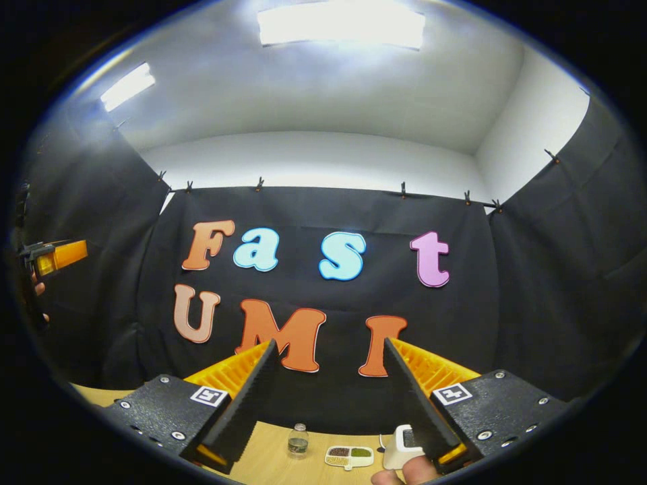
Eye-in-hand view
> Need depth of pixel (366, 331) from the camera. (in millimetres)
621 millimetres or so.
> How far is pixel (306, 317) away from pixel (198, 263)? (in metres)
0.494 metres
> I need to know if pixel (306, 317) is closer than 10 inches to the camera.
No.
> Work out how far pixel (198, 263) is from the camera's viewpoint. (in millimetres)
I'd estimate 757 millimetres.
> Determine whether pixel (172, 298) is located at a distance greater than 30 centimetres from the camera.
Yes.
